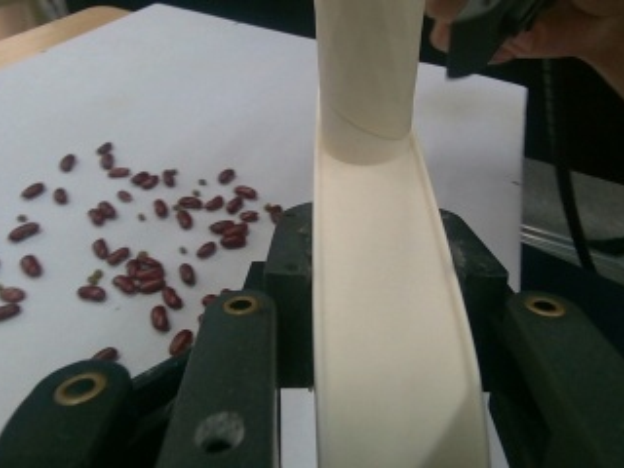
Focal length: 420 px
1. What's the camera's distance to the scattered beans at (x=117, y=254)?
Around 0.255 m
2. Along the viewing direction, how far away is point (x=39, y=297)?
Around 0.235 m
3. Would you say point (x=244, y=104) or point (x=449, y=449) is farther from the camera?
Point (x=244, y=104)
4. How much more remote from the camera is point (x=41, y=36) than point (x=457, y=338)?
Around 0.455 m
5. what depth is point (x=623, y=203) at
Around 1.286 m
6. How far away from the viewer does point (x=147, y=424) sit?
Around 0.065 m
